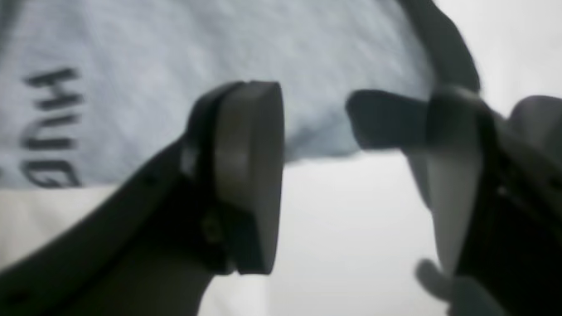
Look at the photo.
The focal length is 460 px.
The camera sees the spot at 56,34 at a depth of 26.1 centimetres.
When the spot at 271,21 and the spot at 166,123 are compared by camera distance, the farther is the spot at 166,123.
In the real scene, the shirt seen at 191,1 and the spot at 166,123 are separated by 6.0 centimetres, point to point.
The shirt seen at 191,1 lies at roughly 21.5 centimetres from the camera.
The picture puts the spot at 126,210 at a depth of 7.9 centimetres.
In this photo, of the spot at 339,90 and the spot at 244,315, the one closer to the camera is the spot at 339,90.
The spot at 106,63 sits 24.7 centimetres from the camera.
